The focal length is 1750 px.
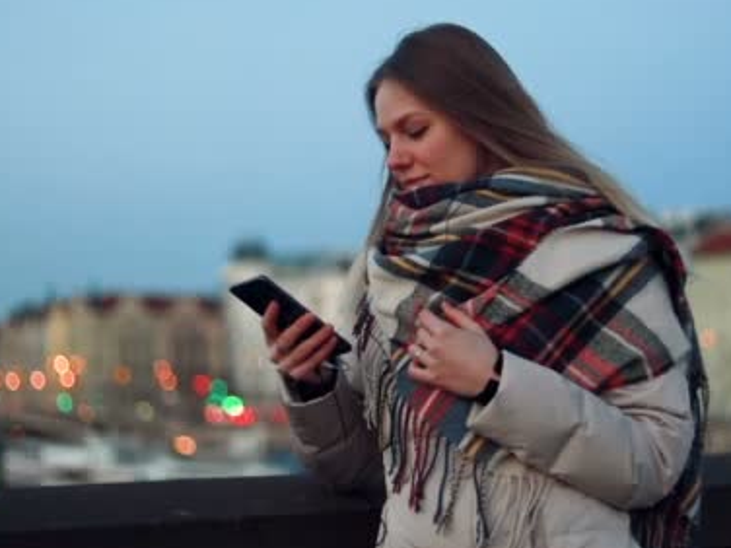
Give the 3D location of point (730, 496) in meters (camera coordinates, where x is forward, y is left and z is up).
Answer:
(2.92, -0.61, -0.37)

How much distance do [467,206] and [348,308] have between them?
38cm

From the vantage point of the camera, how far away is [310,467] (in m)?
2.48

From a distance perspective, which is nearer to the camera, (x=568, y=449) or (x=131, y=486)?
(x=568, y=449)

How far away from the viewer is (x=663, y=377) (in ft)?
6.60

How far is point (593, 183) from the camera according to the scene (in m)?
2.13

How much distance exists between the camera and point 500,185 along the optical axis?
2.09 metres

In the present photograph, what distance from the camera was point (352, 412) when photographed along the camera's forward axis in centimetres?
237

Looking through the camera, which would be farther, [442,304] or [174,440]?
[174,440]

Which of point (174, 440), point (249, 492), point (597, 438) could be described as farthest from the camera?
point (174, 440)

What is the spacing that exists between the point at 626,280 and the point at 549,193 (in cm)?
14

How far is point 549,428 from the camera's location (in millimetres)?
1937

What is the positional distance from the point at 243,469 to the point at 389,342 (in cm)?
4768

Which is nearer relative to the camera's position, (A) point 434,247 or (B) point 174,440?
(A) point 434,247

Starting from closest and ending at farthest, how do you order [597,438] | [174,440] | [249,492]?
1. [597,438]
2. [249,492]
3. [174,440]

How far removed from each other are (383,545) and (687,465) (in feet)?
1.24

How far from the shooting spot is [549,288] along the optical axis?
203 cm

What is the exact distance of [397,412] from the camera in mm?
2155

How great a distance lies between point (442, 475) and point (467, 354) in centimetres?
16

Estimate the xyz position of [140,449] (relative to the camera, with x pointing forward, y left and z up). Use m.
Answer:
(60.63, 7.79, -6.10)

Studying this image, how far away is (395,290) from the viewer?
2.14 metres

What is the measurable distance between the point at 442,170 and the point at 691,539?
1.80ft

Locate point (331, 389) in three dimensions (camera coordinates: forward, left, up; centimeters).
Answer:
(234, 5, -16)
